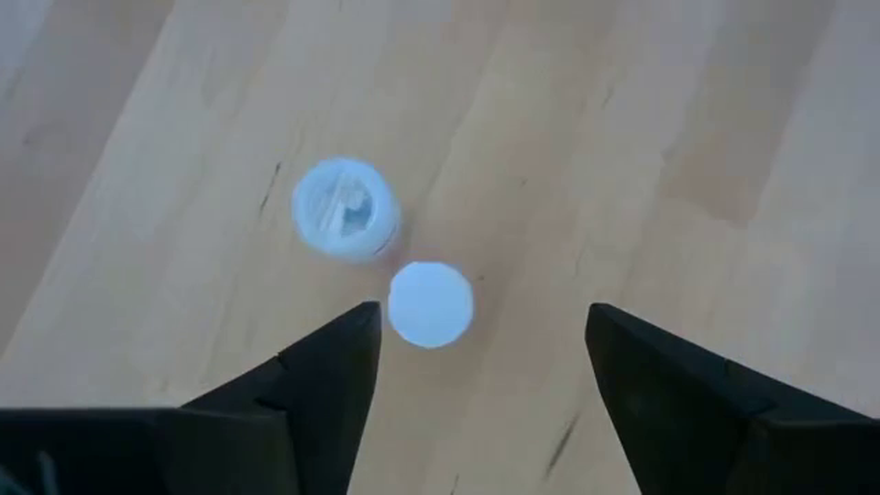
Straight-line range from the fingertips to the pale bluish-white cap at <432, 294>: 3 centimeters.
